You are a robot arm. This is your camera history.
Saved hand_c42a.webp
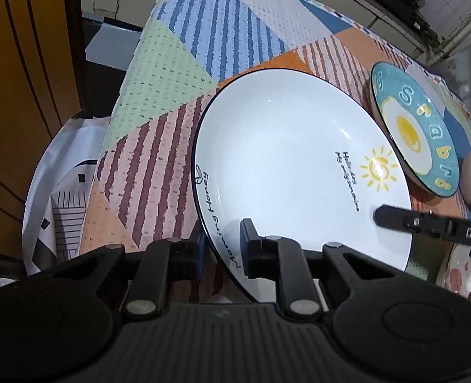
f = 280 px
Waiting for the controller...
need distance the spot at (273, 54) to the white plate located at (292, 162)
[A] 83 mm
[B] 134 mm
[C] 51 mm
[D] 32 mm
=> B
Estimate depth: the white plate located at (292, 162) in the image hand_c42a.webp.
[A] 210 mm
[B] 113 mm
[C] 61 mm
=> A
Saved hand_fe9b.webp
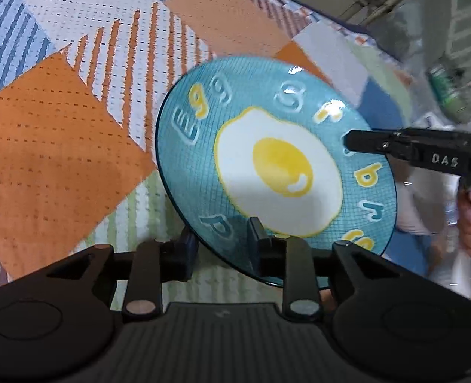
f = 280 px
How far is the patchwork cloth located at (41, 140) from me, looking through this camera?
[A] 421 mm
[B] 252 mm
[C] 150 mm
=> C
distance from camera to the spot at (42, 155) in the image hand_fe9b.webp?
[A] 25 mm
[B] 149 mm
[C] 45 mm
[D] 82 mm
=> B
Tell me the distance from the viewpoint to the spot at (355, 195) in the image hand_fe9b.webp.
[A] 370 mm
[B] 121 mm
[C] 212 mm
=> C
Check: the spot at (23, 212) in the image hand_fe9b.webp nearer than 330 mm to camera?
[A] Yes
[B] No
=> A
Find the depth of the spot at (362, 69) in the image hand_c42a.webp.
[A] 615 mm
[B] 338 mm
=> B
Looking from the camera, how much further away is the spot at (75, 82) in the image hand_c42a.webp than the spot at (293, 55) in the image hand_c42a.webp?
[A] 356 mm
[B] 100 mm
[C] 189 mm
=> B
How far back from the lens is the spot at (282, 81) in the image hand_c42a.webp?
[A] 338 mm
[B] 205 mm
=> B
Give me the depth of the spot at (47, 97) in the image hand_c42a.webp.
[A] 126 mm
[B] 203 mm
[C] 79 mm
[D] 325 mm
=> D
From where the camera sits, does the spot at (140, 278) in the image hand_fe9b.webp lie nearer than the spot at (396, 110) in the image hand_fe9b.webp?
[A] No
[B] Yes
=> B
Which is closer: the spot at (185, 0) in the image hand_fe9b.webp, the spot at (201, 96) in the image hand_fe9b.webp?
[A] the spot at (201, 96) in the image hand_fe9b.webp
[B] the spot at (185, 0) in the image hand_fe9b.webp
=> A
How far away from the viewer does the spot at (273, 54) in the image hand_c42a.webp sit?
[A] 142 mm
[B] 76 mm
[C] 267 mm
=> C
